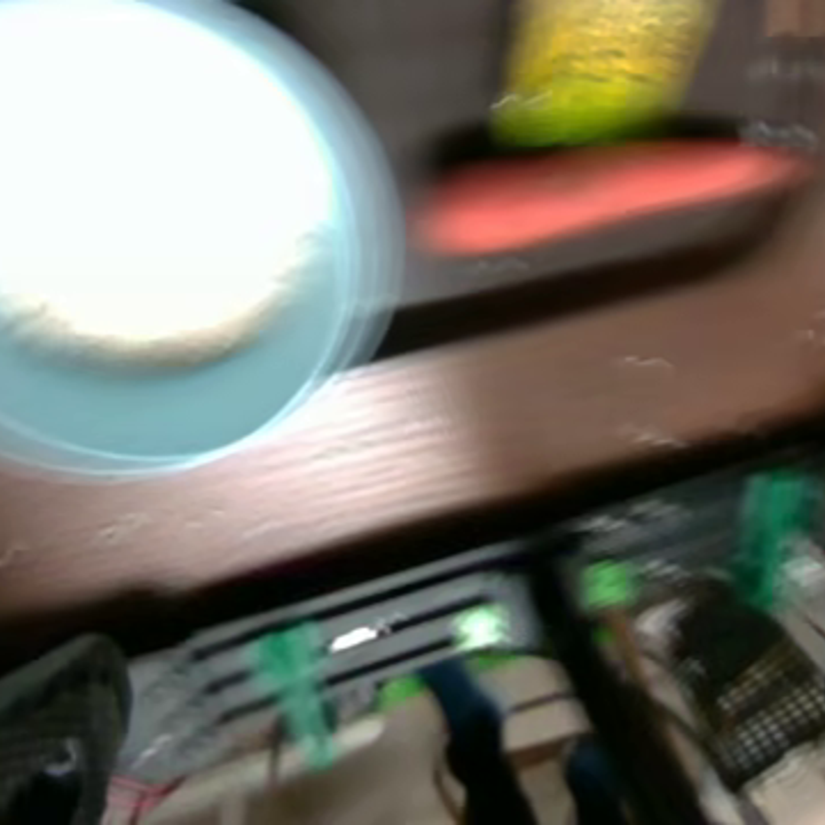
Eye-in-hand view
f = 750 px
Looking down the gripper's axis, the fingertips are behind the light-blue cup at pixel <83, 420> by 11.9 centimetres.
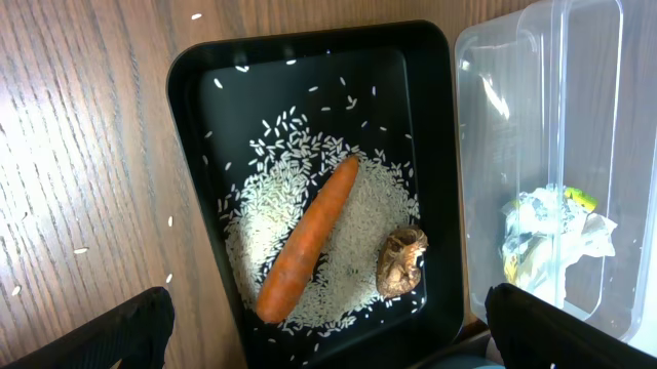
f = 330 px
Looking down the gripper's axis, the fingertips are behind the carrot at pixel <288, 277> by 11.1 centimetres.
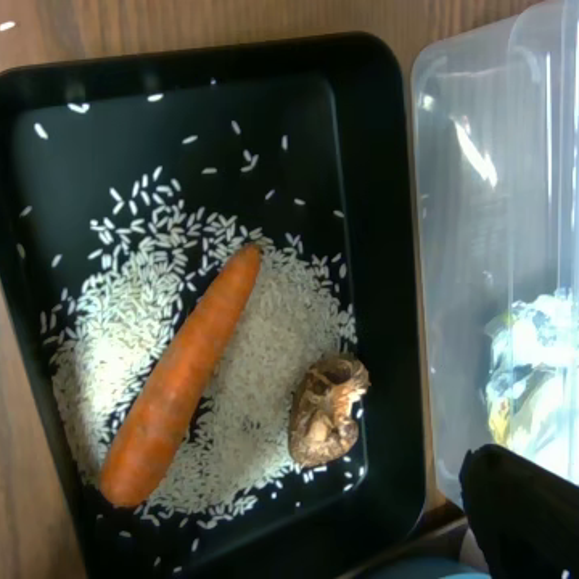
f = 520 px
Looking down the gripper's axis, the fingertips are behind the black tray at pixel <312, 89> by 20.5 centimetres.
